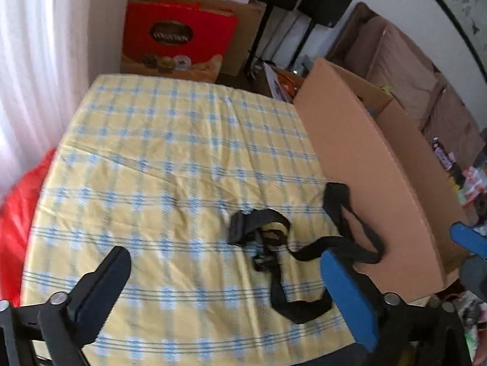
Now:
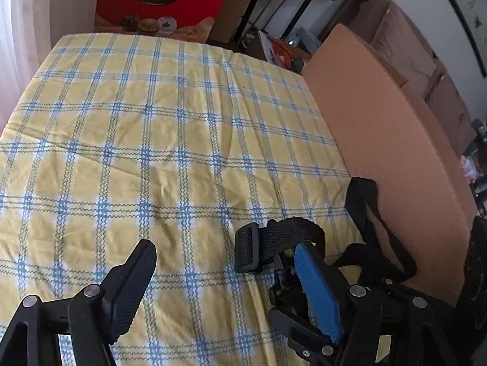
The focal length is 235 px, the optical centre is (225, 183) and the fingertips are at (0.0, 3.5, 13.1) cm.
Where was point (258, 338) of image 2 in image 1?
[242, 293]
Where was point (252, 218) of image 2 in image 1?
[241, 209]
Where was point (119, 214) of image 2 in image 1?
[149, 203]
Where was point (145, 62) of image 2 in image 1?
[166, 100]
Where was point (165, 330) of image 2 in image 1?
[176, 279]
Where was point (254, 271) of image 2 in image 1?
[239, 243]
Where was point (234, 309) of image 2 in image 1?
[225, 269]
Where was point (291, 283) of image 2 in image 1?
[269, 254]
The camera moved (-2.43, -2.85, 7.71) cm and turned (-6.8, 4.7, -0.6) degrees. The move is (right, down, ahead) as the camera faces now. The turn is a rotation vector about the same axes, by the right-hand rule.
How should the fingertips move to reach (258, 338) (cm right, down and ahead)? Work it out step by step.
Same point in image 1: (242, 293)
Lens distortion: too large to triangulate
Depth by eye ≈ 13.5 cm
Right of the camera ≈ 2.3 cm
Down from the camera ≈ 10.7 cm
From the fingertips = (right, down, depth) − fingertips = (2.3, 10.7, 13.5) − (0.0, 3.5, 13.1) = (2.3, 7.2, 0.4) cm
Is that point where the fingertips would close? no
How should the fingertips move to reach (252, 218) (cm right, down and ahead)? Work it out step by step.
Same point in image 1: (241, 209)
Lens distortion: small
Without the rotation = (241, 209) rotated by (6.8, -4.7, 0.6) degrees = (222, 181)
Shift in y = 181 − 218 = -37 px
Pixels from centre = 181 − 183 = -2 px
Depth = (focal length × move down − pixels from centre × move ahead) / shift = (235 × (-2.85) − (-2) × 7.71) / (-37) = (-669.75 − (-15.42)) / (-37) = -654.33 / (-37) = 17.7 cm
Right of the camera = (x − centre x) × depth / focal length = (252 − 225) × 17.7 / 235 = 2.0 cm
Down from the camera = (y − centre y) × depth / focal length = (218 − 183) × 17.7 / 235 = 2.6 cm
From the fingertips = (right, down, depth) − fingertips = (2.0, 2.6, 17.7) − (0.0, 3.5, 13.1) = (2.0, -0.9, 4.6) cm
Is that point where the fingertips would close? no
